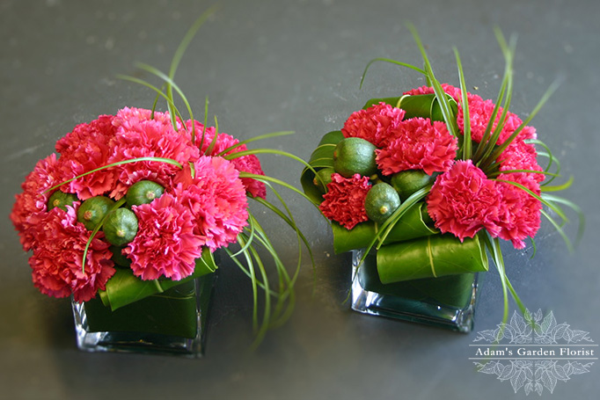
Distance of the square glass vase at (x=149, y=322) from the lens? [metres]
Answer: It's about 1.100 metres away.
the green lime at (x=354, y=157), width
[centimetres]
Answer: Best guess: 4.0 centimetres.
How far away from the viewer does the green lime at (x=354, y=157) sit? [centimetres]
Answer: Depth: 105.0 centimetres.
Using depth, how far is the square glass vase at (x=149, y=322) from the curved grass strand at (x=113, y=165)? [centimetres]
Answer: They're about 16.4 centimetres apart.
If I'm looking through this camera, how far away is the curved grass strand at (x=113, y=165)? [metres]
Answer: Roughly 1.036 metres.
